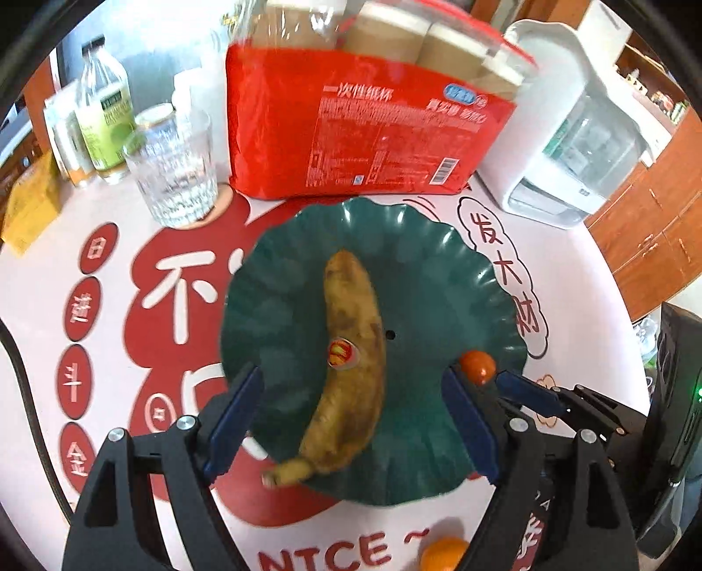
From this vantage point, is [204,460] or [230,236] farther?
[230,236]

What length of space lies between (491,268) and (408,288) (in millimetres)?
88

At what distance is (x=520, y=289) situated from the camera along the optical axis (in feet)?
0.876

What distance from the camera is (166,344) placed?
0.164 metres

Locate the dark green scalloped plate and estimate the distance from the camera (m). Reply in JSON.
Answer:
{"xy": [439, 272], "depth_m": 0.229}

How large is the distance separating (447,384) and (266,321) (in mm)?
121

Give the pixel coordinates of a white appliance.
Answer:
[579, 132]

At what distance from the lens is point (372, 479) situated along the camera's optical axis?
13.9cm

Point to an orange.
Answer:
[443,556]

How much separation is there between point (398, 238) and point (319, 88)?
0.142 metres

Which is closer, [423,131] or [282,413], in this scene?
[282,413]

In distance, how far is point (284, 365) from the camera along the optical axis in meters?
0.168

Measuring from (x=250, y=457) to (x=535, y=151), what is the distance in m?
0.402

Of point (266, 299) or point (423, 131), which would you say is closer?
point (266, 299)

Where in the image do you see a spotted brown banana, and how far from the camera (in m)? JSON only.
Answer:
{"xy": [351, 360], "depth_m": 0.148}

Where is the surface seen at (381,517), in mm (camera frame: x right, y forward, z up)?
(22, 141, -152)

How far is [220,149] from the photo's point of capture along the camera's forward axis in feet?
0.683

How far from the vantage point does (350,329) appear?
0.158m

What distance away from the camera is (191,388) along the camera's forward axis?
0.512 ft

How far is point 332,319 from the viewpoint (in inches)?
6.54

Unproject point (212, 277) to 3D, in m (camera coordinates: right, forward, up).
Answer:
(-0.110, 0.197, 0.016)

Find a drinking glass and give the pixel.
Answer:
(173, 171)
